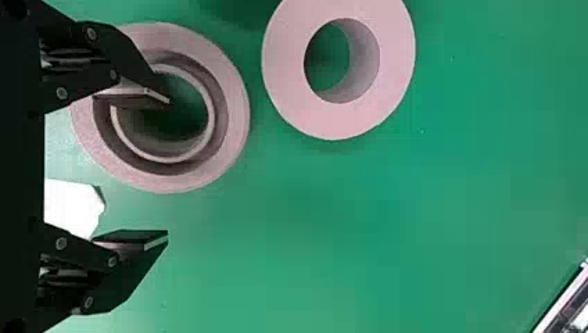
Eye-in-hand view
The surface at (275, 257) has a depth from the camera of 30.1 cm.
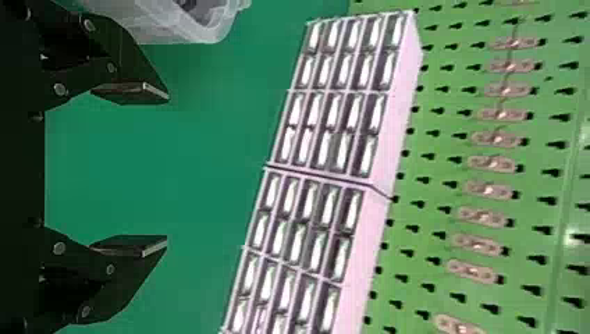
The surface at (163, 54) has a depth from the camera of 39.8 cm.
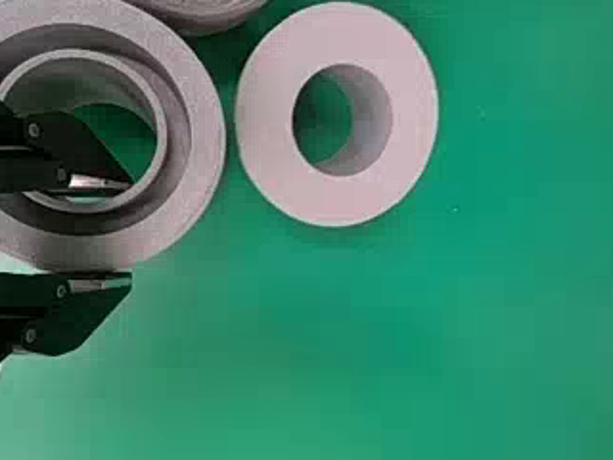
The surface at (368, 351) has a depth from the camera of 29.7 cm.
